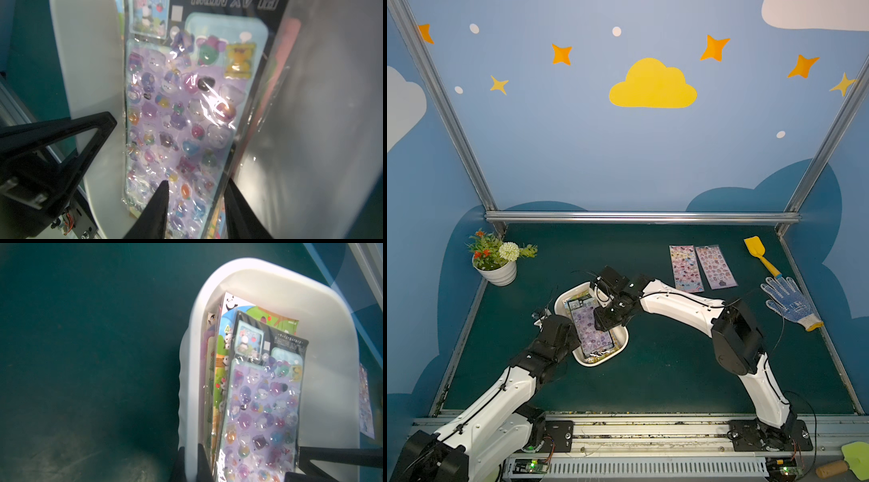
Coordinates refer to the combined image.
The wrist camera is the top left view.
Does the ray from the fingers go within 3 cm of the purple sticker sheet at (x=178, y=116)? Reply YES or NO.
NO
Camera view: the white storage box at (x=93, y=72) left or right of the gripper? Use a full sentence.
In this image, the white storage box at (x=93, y=72) sits on the gripper's left.
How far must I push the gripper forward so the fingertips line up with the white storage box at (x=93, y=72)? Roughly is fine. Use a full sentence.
Along where the gripper points, the separation between its tips and the white storage box at (x=93, y=72) is 2 in.
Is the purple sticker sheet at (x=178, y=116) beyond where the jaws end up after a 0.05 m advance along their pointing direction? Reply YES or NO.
NO
